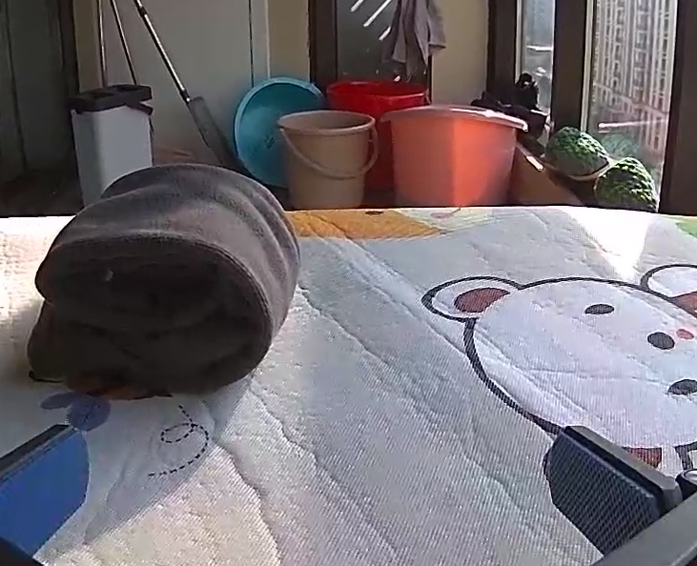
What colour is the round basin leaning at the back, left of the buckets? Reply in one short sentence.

The round basin is blue.

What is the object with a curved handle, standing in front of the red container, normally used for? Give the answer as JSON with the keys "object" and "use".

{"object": "bucket", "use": "holding and carrying water or other things"}

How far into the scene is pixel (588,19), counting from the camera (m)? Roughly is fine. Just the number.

1.6

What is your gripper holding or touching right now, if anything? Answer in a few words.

Nothing, it's empty.

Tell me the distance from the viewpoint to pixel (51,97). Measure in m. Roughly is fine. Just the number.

2.2

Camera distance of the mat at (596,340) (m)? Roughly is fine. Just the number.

0.4

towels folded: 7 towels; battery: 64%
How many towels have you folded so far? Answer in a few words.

7 towels

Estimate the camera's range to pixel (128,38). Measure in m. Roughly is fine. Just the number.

2.2

